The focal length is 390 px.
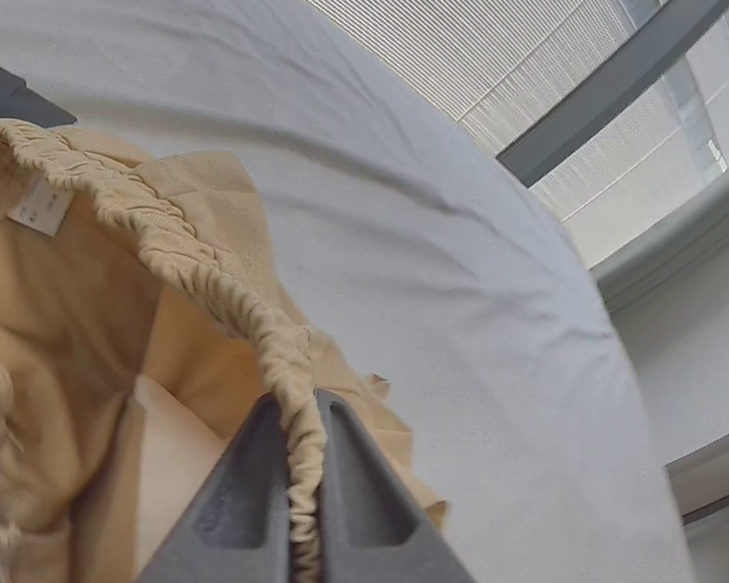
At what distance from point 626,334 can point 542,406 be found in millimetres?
1727

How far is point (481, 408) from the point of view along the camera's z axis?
420 mm

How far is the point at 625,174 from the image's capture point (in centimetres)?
141.8

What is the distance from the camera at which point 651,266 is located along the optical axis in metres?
1.65

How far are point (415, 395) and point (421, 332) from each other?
0.233ft

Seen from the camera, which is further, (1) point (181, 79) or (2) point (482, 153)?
(2) point (482, 153)

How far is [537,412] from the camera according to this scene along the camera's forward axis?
20.16 inches

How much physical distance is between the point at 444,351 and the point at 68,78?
42.2 centimetres

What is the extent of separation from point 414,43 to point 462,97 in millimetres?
256

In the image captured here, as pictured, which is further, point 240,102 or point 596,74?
point 596,74

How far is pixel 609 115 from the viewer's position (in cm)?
115.7

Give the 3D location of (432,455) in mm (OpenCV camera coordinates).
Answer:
(59, 138, 335)

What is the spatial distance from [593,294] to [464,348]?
104.3 centimetres

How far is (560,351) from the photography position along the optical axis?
69.9 cm

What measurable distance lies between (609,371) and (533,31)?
99.3 centimetres

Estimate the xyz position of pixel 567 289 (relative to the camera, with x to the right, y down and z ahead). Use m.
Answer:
(0.512, 0.013, 0.978)

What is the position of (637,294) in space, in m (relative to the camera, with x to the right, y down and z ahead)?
(1.319, 0.077, 1.783)

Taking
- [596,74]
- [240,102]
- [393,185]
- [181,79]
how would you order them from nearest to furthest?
[181,79]
[240,102]
[393,185]
[596,74]

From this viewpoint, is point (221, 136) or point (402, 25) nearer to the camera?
point (221, 136)

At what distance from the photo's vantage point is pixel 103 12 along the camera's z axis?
0.26 meters

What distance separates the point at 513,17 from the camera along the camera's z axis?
3.257 ft

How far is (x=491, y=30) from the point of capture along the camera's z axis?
3.359ft

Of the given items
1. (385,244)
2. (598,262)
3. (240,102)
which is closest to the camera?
(240,102)
